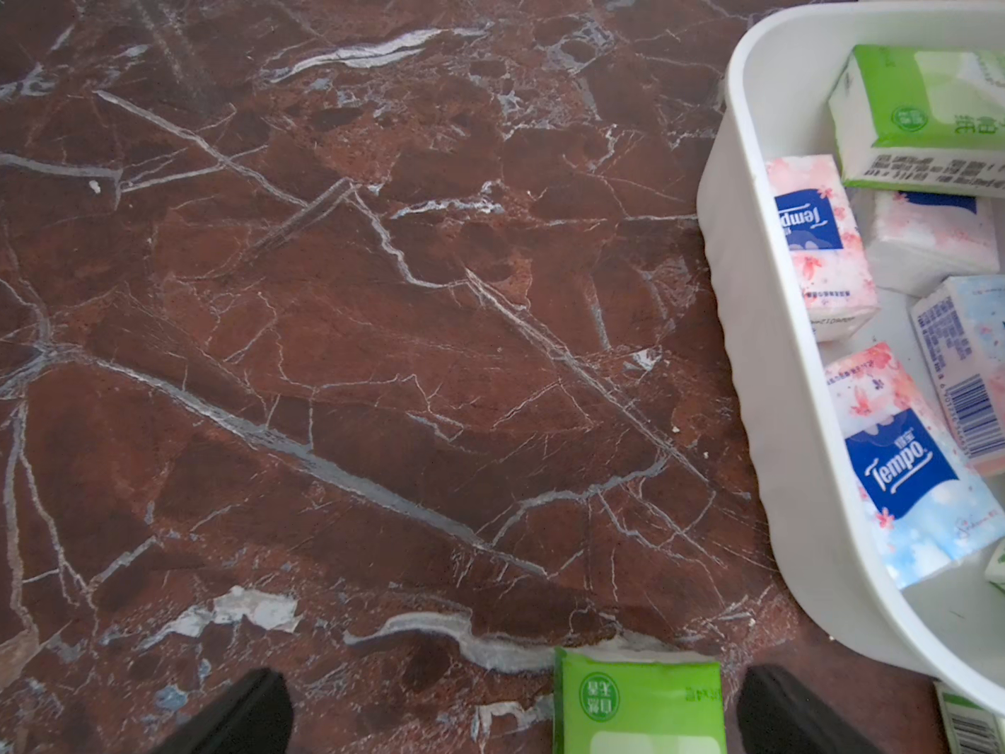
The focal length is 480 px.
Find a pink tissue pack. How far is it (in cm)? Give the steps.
Location: (824, 242)
Edges: (798, 156), (851, 333)
Apparent size = √((851 - 798)² + (333 - 156)²) = 185 px
True size ≈ 7.7 cm
Distance from the camera = focal length × true size / apparent size = 480 × 7.7 / 185 = 20.0 cm
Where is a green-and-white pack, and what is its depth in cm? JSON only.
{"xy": [951, 122], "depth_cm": 18.2}
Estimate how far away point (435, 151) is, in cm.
24.9
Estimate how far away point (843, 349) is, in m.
0.213
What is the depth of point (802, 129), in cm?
23.7
